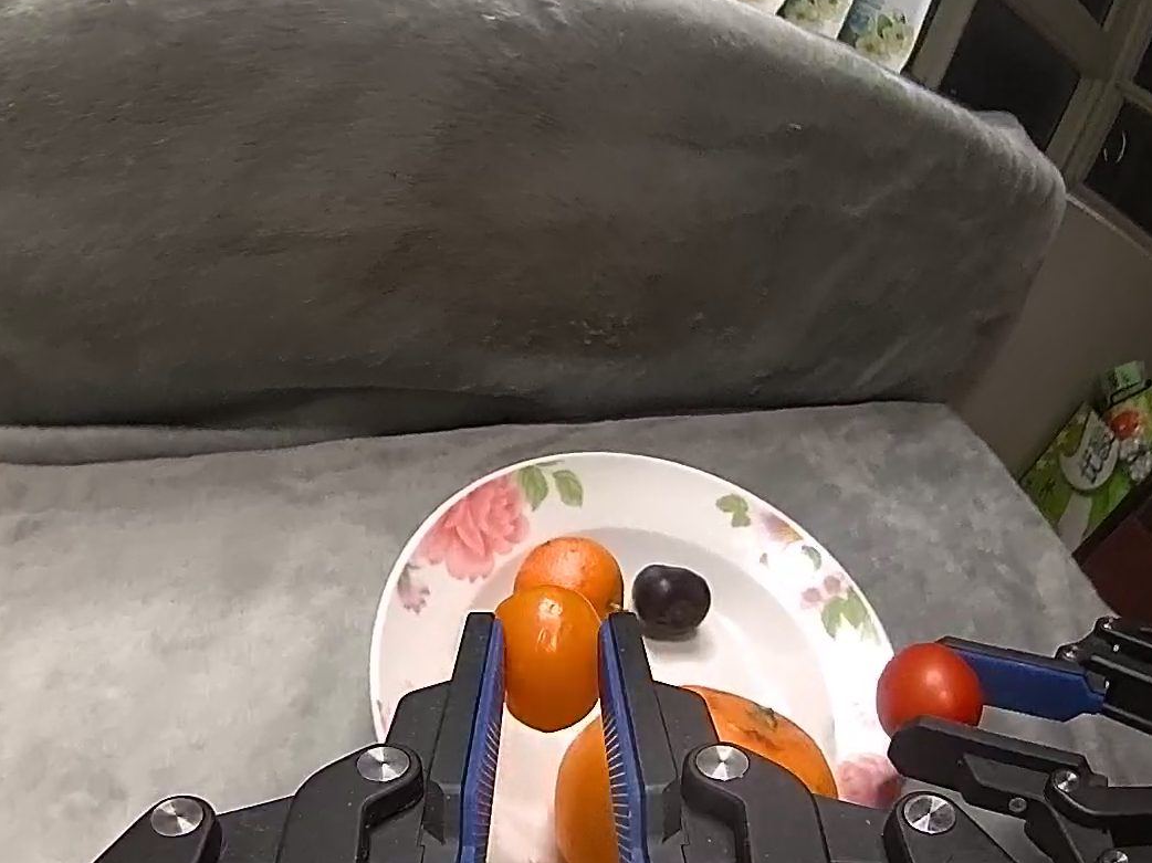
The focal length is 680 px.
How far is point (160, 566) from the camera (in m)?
0.202
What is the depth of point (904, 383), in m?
0.403
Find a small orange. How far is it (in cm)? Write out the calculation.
Position in the image: (550, 629)
Endpoints: (545, 586), (560, 728)
Apparent size = sqrt((560 - 545)^2 + (728 - 586)^2) = 143 px
Actual size ≈ 2.7 cm
Depth = focal length * actual size / apparent size = 680 * 2.7 / 143 = 12.8 cm
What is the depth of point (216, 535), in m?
0.217
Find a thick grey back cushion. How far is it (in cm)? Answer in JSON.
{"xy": [297, 155], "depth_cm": 18.1}
